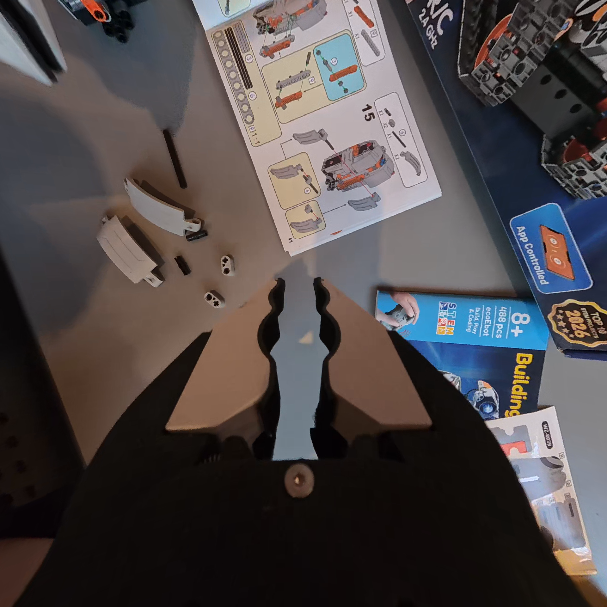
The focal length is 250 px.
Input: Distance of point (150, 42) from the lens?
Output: 20.4 cm
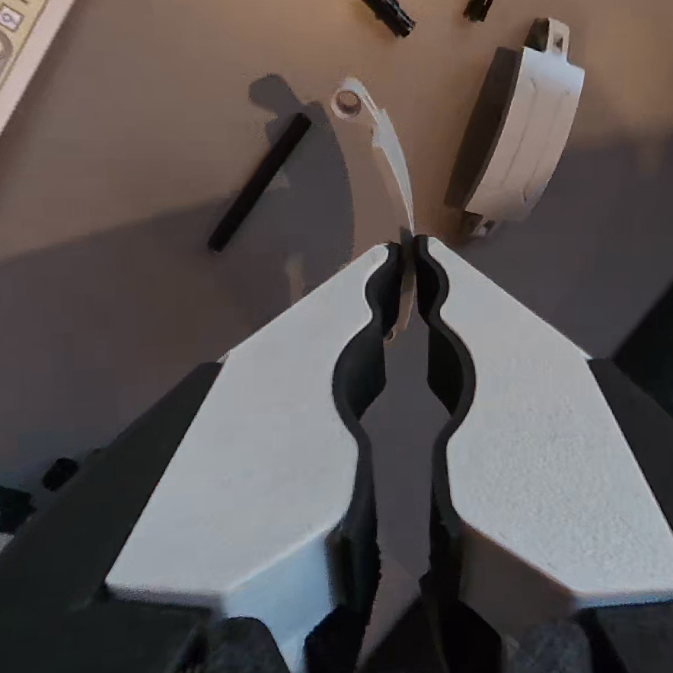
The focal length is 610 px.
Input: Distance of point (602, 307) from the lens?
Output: 24.4 cm
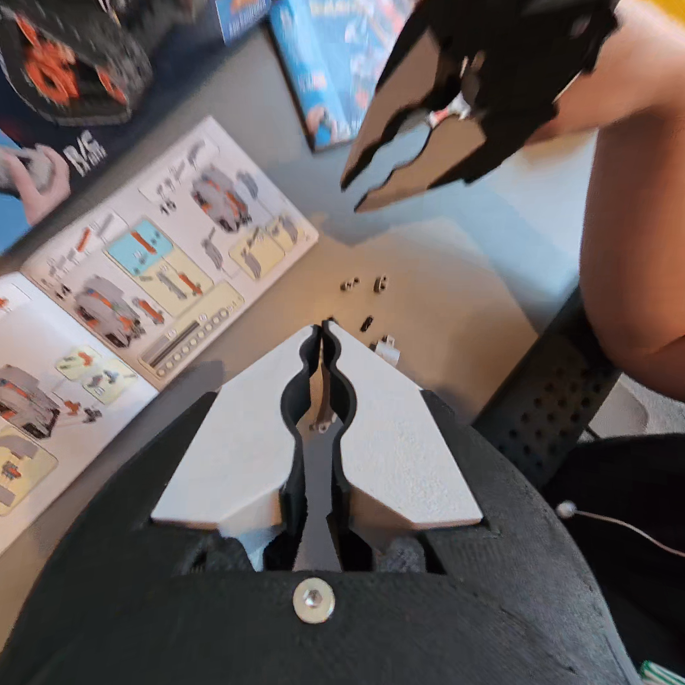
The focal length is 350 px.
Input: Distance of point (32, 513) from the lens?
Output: 22.8 cm
